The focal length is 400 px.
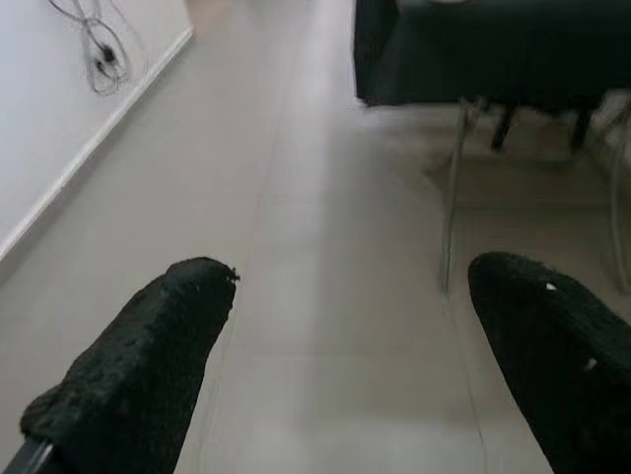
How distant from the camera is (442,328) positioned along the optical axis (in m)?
0.901

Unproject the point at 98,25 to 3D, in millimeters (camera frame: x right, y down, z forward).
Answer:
(-788, -755, 1421)

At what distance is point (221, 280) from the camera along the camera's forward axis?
9.8 centimetres

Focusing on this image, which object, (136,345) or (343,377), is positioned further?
(343,377)

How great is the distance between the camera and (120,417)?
0.064 meters

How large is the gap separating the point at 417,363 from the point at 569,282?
0.842 meters

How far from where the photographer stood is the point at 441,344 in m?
0.879

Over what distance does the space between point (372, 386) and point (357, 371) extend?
4.2 cm

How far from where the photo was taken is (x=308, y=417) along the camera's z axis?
813mm

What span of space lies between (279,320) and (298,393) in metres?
0.172

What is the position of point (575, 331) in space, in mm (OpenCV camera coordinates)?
(43, 16, 66)

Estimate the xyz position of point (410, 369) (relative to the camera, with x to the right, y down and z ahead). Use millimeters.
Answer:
(195, 283, 852)

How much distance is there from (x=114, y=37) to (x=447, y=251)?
1.442 meters

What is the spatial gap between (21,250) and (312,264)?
2.669ft

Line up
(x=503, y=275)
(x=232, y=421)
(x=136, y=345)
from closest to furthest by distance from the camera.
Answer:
(x=136, y=345), (x=503, y=275), (x=232, y=421)

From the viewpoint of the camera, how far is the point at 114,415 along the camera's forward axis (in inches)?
2.52

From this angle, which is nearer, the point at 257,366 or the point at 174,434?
the point at 174,434

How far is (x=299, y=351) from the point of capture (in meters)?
0.889

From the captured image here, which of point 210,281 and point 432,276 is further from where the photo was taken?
point 432,276

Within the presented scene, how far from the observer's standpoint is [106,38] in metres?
1.466

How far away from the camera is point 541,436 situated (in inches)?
2.86

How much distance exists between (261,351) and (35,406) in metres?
0.860

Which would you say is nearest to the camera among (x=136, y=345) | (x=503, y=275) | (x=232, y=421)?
(x=136, y=345)
